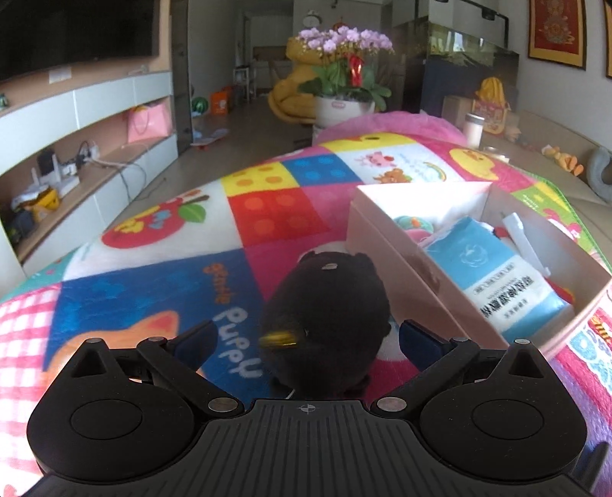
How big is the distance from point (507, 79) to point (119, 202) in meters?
3.10

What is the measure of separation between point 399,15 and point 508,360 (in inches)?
209.24

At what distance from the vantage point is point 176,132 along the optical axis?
2.01m

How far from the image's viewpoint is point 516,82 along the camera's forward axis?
1665mm

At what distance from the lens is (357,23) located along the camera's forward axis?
13.166 ft

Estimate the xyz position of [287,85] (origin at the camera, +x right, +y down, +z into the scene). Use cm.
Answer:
(-12.7, -108.7, 164.8)

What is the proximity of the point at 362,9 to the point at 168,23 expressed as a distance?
4185 mm

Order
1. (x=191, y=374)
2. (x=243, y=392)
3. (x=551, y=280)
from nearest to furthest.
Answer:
(x=191, y=374) → (x=243, y=392) → (x=551, y=280)

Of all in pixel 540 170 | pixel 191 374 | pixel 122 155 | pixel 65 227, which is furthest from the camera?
pixel 122 155

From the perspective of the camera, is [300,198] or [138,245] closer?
[138,245]

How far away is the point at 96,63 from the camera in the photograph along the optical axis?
1.00 metres

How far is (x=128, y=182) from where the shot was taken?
1.38 meters

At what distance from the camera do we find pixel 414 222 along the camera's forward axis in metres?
0.27

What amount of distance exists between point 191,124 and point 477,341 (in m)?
2.73

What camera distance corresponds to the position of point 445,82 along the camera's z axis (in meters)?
1.73

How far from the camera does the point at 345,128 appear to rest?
0.77 m

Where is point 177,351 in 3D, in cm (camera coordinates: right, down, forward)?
(-4.8, 3.7, 9.4)

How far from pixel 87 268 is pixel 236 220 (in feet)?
0.57

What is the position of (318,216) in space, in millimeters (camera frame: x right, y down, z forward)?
(14, -40, 327)

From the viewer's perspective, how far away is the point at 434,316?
15.9cm

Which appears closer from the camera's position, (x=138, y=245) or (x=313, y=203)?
(x=138, y=245)

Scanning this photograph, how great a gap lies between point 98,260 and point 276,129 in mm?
2838
